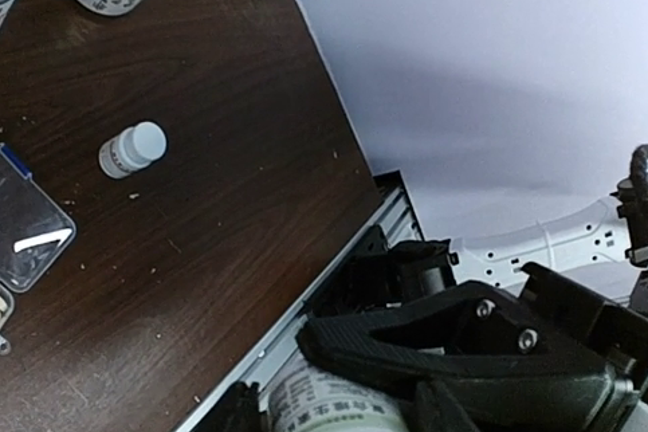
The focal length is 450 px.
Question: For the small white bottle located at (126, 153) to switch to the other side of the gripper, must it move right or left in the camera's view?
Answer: right

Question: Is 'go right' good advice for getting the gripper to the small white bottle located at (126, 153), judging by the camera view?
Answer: no

